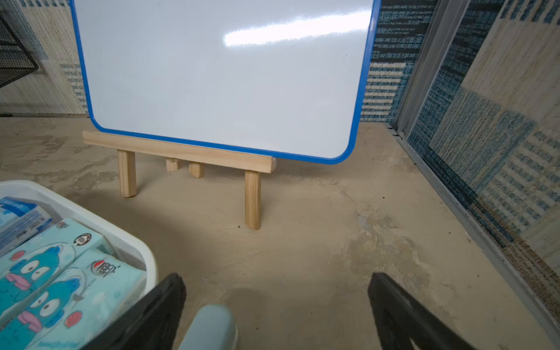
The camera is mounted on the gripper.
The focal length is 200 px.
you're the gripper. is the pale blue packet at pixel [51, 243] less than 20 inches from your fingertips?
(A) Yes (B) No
A
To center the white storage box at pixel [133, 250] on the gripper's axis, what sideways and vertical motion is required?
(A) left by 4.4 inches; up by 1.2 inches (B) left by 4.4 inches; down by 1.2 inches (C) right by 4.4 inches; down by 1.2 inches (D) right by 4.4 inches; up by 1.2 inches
B
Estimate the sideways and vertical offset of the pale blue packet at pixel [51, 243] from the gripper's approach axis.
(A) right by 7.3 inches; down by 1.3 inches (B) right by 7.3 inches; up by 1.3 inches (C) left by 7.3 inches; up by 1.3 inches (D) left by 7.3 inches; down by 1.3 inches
D
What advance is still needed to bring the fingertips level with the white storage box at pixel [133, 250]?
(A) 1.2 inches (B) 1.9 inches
B
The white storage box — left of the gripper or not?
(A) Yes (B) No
A
